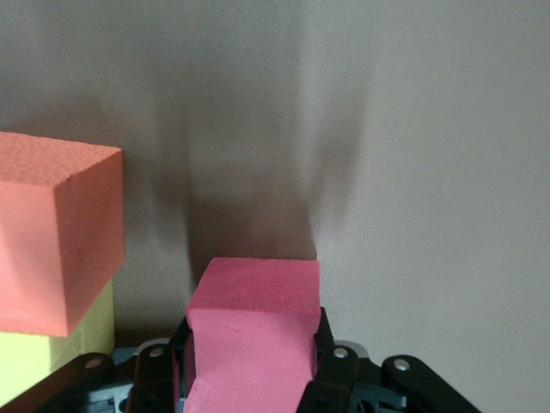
the orange block at (56,237) distance from lens (centimetres) ... 11.0
the point at (375,126) distance from lens (centimetres) ... 16.2
the point at (424,323) distance from lens (centimetres) ... 21.0
the point at (328,40) distance from lens (centimetres) ... 14.7
